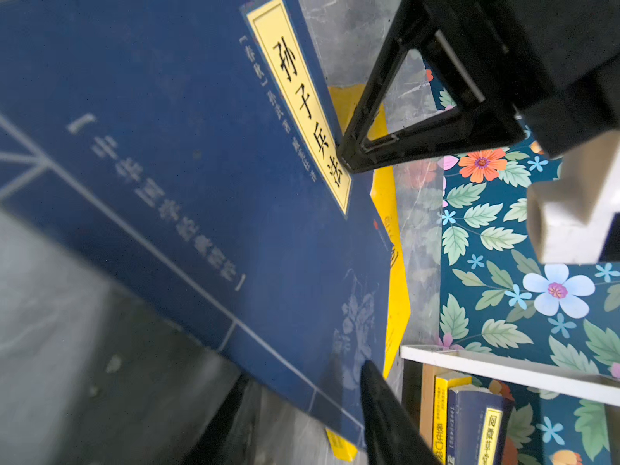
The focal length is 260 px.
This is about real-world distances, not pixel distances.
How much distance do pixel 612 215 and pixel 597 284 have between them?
1.628 ft

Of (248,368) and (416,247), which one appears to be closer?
(248,368)

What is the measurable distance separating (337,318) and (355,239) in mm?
45

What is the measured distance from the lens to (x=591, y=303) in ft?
1.394

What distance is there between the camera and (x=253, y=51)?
0.093 metres

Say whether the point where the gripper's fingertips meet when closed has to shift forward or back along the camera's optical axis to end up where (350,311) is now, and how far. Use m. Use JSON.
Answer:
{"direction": "forward", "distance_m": 0.029}

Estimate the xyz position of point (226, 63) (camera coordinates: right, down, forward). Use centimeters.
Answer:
(-2.6, -4.9, 8.0)

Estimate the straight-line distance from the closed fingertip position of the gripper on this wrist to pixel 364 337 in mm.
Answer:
48

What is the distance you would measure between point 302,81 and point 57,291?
0.359ft

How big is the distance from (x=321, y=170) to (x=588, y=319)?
554 mm

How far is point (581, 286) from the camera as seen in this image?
1.429 feet

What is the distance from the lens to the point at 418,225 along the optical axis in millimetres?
386

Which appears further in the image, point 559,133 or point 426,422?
point 426,422

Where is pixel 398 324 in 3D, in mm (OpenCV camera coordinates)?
(77, 75, 233)

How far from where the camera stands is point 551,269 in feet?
1.517

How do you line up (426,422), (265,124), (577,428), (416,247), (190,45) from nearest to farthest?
1. (190,45)
2. (265,124)
3. (426,422)
4. (416,247)
5. (577,428)

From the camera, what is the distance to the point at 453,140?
11.2cm

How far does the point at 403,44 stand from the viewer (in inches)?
3.84

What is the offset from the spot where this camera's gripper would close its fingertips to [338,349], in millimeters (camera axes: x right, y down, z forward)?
(13, -2, 14)

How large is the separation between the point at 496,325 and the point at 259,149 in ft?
1.846

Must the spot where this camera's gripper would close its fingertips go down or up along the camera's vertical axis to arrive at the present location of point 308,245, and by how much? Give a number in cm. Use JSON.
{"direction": "up", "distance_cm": 4.3}

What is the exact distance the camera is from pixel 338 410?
7.1cm

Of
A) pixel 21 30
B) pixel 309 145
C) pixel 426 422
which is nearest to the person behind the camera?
pixel 21 30

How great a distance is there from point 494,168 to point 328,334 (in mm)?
610

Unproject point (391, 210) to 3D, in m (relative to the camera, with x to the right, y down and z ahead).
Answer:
(0.069, -0.017, 0.219)

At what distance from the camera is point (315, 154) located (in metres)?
0.118

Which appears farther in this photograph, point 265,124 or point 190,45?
point 265,124
